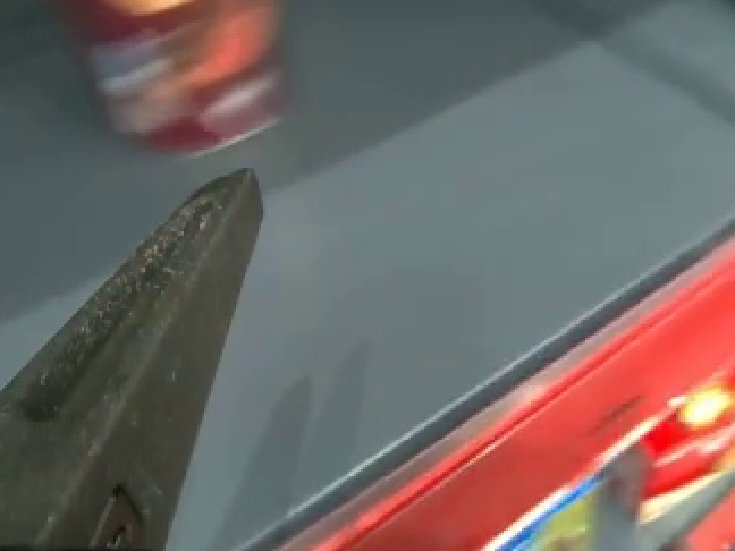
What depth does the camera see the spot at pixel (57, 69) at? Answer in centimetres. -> Around 34.3 cm.
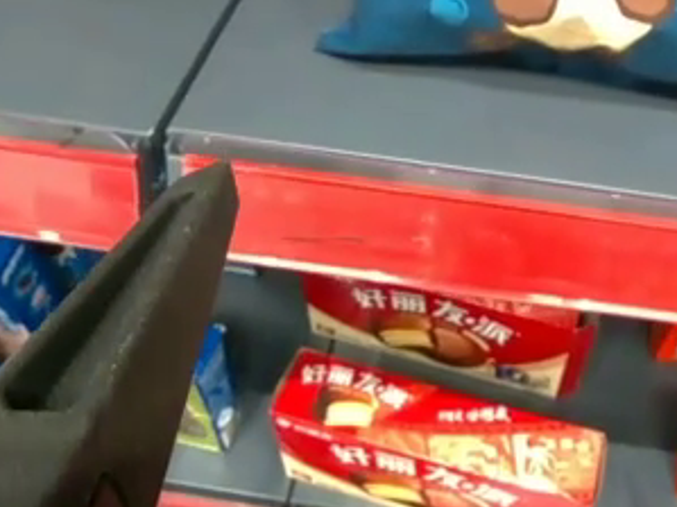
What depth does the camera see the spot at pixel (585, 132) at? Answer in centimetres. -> Around 28.1 cm.
